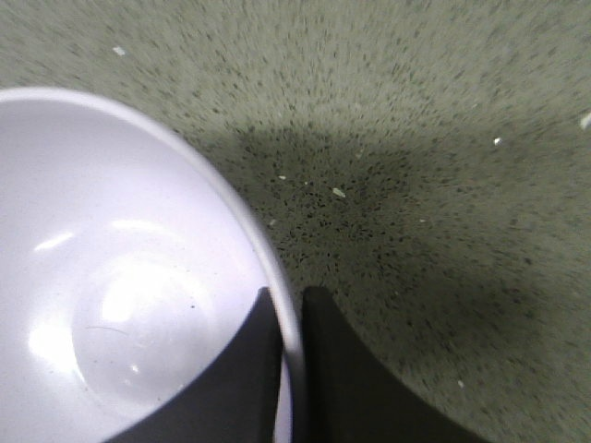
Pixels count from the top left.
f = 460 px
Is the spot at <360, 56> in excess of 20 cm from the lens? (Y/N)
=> Y.
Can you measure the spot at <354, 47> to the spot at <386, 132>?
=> About 5.3 cm.
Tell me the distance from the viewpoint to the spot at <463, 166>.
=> That's 24.1 cm.
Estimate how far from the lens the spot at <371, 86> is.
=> Roughly 25.2 cm.
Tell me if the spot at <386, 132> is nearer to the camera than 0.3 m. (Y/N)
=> Y.
